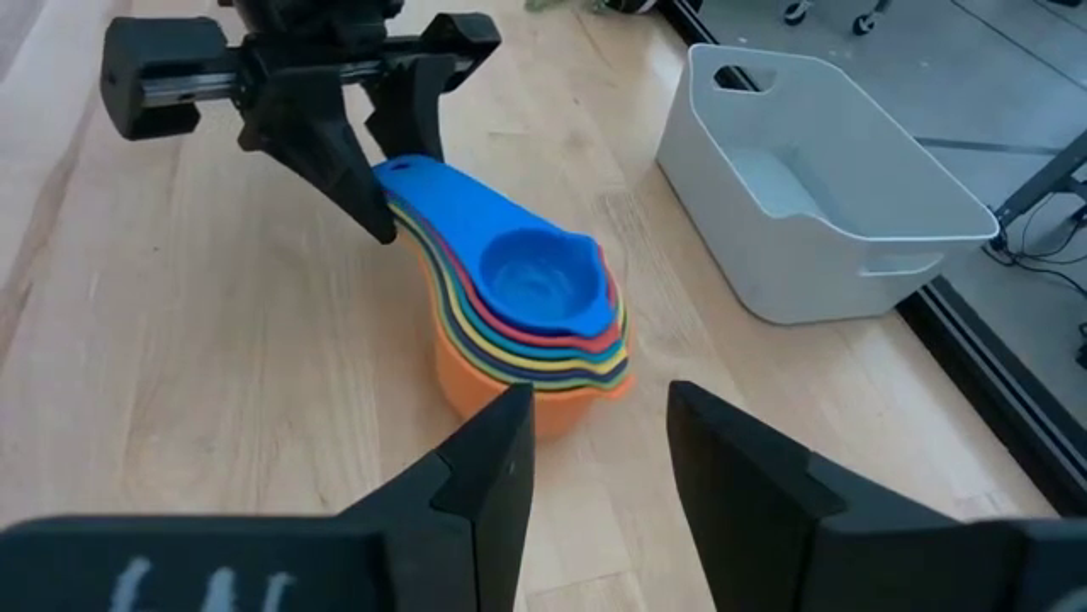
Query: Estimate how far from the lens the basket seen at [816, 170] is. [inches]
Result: 16.9 inches
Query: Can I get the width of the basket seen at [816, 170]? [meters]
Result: 0.198 meters
